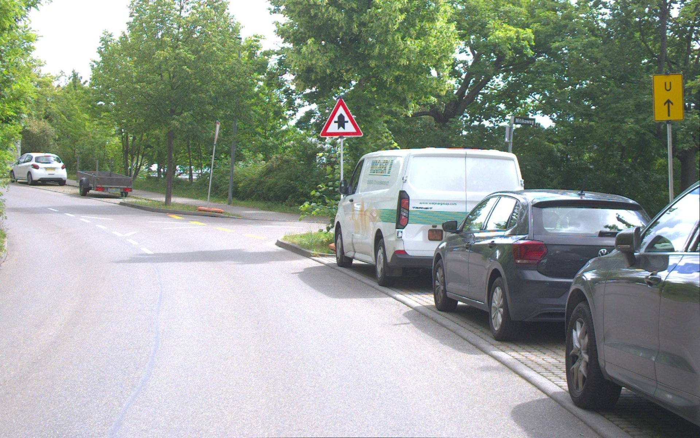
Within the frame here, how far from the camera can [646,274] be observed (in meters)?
7.36

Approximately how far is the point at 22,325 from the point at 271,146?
37.5 m

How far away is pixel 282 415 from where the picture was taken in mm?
8491

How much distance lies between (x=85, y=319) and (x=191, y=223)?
21667mm

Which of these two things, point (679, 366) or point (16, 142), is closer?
point (679, 366)

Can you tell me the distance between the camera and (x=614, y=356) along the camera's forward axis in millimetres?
7847

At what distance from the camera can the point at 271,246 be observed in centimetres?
2686

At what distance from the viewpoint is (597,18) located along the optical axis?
47931 mm

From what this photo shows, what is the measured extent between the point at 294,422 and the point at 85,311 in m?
7.54

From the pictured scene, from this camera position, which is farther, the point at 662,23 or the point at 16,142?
the point at 662,23

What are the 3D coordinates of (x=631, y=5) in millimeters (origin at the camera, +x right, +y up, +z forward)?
(10426, 7622, 45900)

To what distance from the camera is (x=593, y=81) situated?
4335cm

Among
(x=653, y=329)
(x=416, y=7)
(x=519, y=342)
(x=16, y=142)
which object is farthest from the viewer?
(x=416, y=7)

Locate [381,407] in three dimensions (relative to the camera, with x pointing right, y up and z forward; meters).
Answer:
(0.24, -1.35, 8.80)

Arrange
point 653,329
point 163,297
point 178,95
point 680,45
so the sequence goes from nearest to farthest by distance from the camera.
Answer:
point 653,329 → point 163,297 → point 178,95 → point 680,45

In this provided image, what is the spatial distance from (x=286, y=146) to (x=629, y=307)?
144ft

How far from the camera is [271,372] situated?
10364mm

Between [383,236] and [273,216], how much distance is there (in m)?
22.2

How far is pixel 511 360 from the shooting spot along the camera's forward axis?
10.8 m

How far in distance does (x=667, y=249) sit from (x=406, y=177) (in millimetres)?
9999

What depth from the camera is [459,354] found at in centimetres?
1143

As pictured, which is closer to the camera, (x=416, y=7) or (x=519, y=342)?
(x=519, y=342)

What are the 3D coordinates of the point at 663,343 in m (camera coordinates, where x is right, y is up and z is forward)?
(1.74, -0.70, 6.88)
